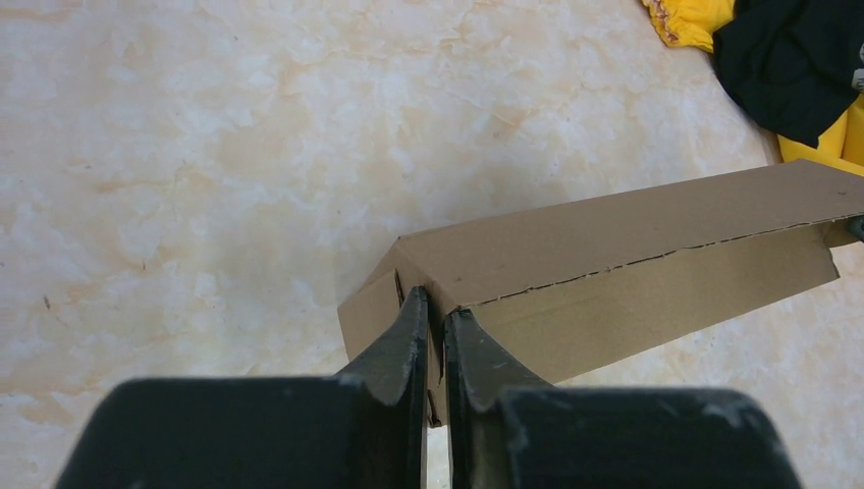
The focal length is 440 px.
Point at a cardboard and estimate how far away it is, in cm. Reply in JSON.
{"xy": [541, 267], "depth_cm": 15.1}
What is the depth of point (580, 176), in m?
0.43
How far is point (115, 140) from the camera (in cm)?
30.4
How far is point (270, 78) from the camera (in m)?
0.35
